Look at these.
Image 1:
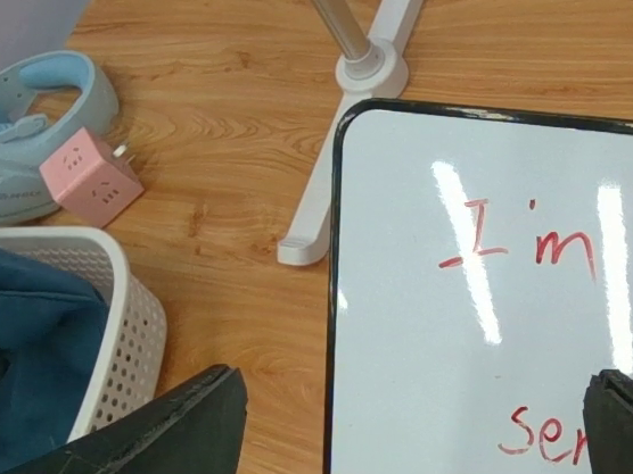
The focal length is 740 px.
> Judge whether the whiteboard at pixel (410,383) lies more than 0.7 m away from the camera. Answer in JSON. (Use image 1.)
{"estimate": false}
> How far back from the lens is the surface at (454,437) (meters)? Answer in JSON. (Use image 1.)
{"estimate_m": 0.362}
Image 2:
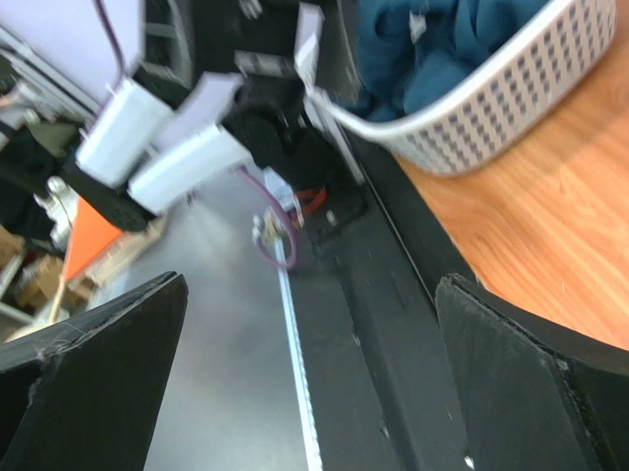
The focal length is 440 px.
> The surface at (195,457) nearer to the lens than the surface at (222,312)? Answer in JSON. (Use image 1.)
{"estimate": true}
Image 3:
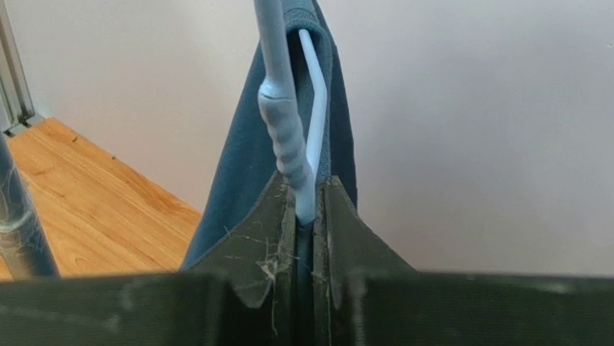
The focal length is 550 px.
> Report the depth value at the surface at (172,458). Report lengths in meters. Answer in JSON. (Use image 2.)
{"estimate_m": 0.413}
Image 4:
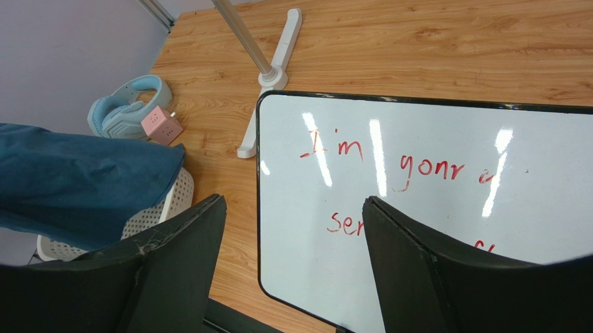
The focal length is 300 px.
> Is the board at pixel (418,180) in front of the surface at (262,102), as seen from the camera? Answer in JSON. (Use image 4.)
{"estimate": true}
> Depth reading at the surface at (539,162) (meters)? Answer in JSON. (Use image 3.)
{"estimate_m": 0.409}
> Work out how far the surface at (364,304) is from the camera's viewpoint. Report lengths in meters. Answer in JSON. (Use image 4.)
{"estimate_m": 0.361}
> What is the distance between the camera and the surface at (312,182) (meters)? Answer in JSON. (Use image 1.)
{"estimate_m": 0.608}
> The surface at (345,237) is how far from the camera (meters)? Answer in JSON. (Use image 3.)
{"estimate_m": 0.101}
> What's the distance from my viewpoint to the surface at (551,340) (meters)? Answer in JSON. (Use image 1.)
{"estimate_m": 0.323}
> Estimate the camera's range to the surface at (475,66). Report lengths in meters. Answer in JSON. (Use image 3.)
{"estimate_m": 0.396}
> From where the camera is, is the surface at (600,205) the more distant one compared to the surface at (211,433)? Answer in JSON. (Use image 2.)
{"estimate": false}
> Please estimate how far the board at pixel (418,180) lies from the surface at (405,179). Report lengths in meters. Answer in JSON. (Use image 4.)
{"estimate_m": 0.012}
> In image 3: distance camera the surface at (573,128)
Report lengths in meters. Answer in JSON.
{"estimate_m": 0.378}
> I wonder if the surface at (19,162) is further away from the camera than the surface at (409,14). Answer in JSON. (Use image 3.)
{"estimate": true}
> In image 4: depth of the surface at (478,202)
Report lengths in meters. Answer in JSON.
{"estimate_m": 0.272}
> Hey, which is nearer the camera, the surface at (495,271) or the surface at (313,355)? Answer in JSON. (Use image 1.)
{"estimate": "surface at (495,271)"}
